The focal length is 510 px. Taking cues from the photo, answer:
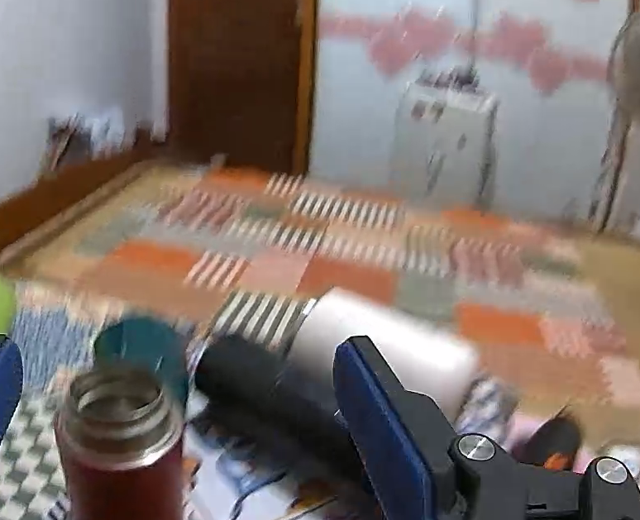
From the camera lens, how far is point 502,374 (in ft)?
2.59

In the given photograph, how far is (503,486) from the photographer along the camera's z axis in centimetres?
7.7

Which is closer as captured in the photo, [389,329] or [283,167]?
[389,329]

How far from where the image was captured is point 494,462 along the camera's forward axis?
8.3 cm

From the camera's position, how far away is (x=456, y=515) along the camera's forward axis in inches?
2.96

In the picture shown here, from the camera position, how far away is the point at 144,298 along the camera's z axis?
85.3cm

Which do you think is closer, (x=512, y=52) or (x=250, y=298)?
(x=250, y=298)

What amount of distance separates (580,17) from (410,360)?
2188 mm

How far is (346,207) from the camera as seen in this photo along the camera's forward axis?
1.38 m

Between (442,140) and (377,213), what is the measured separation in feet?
2.09

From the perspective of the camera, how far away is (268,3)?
2559 mm

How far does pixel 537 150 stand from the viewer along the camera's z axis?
2.15 m

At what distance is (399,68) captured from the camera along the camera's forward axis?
2.11m

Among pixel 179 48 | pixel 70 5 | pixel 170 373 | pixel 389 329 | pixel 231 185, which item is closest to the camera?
pixel 170 373

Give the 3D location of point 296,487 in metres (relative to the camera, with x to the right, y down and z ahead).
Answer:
(-0.008, 0.155, 0.327)

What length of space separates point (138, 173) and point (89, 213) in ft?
1.09

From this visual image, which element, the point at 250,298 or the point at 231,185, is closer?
the point at 250,298

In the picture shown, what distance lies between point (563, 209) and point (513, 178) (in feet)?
0.99

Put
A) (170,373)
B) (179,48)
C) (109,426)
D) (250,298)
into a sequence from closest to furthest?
1. (109,426)
2. (170,373)
3. (250,298)
4. (179,48)

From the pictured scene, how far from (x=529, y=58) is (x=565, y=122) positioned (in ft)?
1.08

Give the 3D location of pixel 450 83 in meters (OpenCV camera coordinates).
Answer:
(0.540, -0.660, 1.884)

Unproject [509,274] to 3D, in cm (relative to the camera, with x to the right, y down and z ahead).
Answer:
(44.0, 3.8, 111.8)

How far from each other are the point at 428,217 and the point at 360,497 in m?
1.14
